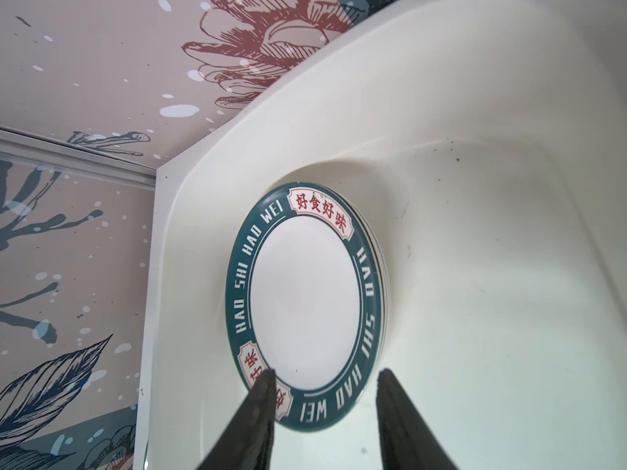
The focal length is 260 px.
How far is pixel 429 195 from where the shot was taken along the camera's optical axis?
17.4cm

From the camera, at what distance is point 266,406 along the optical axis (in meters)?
0.079

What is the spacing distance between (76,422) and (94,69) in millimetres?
569

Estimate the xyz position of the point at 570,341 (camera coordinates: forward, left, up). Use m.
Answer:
(0.126, -0.129, -0.050)

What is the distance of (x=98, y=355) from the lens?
1.777 ft

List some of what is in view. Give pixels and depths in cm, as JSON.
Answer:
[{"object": "white plastic bin", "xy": [521, 285], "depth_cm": 13.9}]

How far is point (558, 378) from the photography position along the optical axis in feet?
0.420

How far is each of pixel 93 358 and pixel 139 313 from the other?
0.332 ft

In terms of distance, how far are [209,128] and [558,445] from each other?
0.499m

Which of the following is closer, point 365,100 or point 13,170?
point 365,100

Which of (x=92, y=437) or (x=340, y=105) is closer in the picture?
(x=340, y=105)

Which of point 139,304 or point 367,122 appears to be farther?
point 139,304

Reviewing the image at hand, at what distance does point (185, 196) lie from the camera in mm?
256

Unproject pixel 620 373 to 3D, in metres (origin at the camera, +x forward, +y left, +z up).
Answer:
(0.116, -0.143, -0.060)

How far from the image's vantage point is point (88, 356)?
531mm

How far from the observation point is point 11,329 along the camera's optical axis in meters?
0.465

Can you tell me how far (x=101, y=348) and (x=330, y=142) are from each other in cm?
61.7

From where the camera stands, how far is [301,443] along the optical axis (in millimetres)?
239
